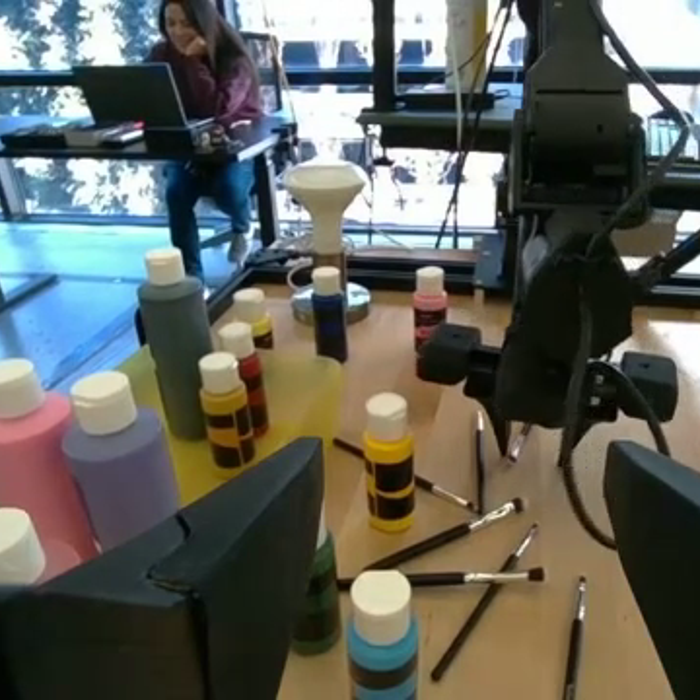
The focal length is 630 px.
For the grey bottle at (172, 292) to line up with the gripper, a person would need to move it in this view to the right.
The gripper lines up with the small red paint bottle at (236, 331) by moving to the left.
